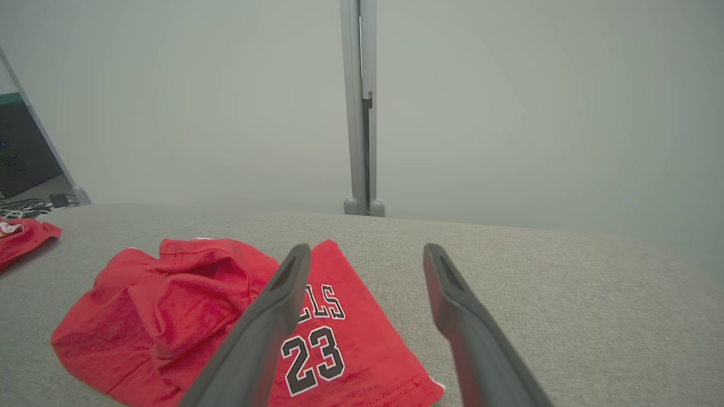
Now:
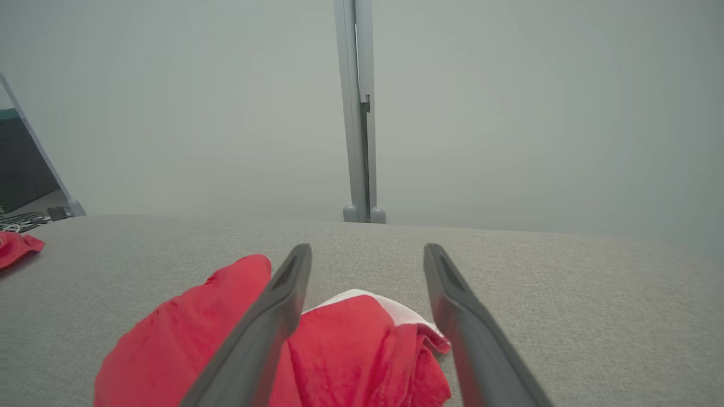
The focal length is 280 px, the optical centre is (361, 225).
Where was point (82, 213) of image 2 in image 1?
[88, 202]
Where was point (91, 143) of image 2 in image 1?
[97, 132]
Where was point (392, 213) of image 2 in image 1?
[391, 206]
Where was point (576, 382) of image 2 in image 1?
[548, 359]
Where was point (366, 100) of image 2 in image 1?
[369, 97]
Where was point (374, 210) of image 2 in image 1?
[374, 203]
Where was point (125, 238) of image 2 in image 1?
[139, 226]
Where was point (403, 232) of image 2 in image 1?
[402, 225]
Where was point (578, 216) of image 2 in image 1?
[568, 213]
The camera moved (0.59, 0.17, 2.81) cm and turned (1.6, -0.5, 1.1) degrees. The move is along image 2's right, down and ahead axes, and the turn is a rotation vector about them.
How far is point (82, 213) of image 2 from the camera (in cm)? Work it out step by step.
In image 1: (88, 202)
Lens distortion: too large to triangulate
Estimated depth ≈ 94.6 cm
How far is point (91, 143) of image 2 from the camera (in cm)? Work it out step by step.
In image 1: (97, 132)
Lens distortion: too large to triangulate
Estimated depth ≈ 79.0 cm
